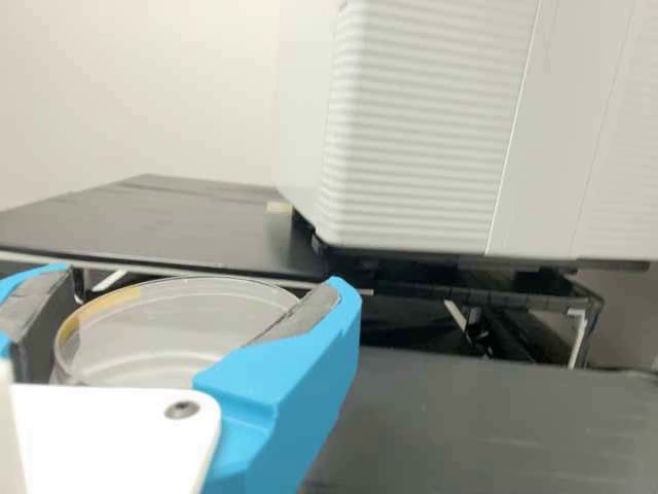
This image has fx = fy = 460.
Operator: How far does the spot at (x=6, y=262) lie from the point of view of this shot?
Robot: 41.9 centimeters
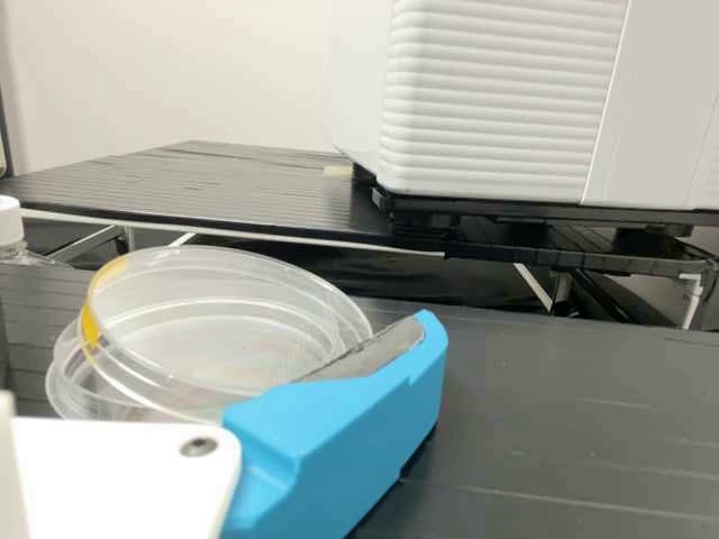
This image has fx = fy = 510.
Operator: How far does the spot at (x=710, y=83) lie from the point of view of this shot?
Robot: 28.3 centimeters
